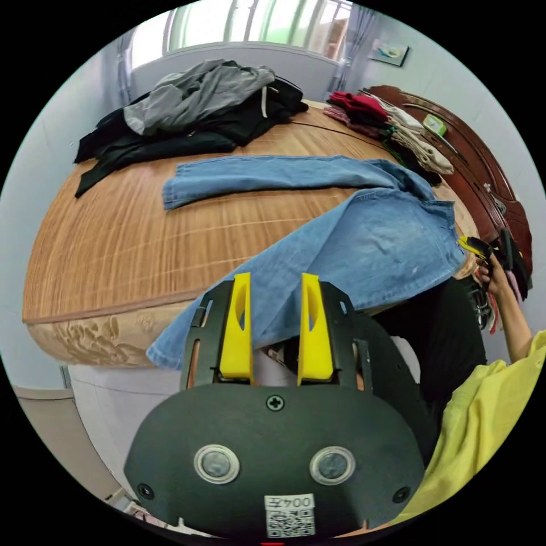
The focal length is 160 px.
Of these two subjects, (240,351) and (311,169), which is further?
(311,169)

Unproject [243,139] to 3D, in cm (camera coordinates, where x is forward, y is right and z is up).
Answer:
(32.4, -8.8, 36.6)

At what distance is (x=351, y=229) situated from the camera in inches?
10.57

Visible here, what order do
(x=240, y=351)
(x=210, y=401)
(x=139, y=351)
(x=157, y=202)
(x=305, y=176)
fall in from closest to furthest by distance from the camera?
(x=210, y=401) < (x=240, y=351) < (x=139, y=351) < (x=157, y=202) < (x=305, y=176)

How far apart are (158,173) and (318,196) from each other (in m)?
0.380

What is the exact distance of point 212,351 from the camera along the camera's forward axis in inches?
2.64

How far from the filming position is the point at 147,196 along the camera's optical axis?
243 mm

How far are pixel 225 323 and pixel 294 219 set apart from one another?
9.07 inches

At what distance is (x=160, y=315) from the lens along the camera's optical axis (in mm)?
175

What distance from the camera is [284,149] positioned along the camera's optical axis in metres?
0.370

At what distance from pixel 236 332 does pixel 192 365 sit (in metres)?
0.027

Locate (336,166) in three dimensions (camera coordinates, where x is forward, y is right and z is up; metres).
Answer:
(0.347, 0.158, 0.294)

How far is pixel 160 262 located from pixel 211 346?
0.200m

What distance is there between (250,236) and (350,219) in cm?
19.1

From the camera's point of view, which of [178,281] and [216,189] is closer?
[178,281]

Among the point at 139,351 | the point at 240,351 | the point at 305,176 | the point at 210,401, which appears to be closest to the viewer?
the point at 210,401

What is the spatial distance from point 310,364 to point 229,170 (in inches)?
14.37

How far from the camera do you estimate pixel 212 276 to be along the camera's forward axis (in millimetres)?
206

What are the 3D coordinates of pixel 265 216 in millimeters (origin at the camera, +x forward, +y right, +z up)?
(259, -18, 105)

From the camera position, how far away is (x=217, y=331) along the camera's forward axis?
77 mm

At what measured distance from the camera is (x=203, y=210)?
0.806ft

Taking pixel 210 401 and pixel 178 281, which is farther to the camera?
pixel 178 281

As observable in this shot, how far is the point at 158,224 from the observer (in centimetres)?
22.3
